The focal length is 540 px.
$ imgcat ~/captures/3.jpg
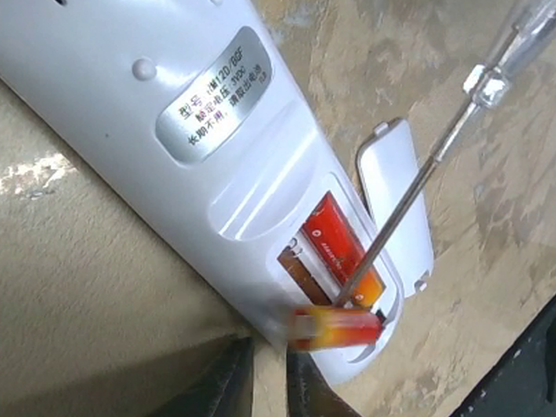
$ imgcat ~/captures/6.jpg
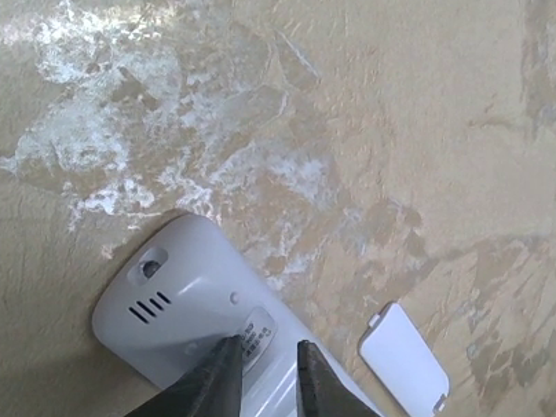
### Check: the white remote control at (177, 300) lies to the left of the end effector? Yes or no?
yes

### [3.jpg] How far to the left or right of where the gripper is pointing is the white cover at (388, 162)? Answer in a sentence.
The left/right displacement of the white cover at (388, 162) relative to the tool tip is 0.038 meters to the right.

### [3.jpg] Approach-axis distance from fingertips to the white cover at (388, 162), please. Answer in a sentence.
Counting only the direction the gripper points, the white cover at (388, 162) is ahead of the jaw tips by 0.058 meters.

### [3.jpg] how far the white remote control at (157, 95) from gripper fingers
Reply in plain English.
Distance from the fingertips to the white remote control at (157, 95): 0.080 meters.

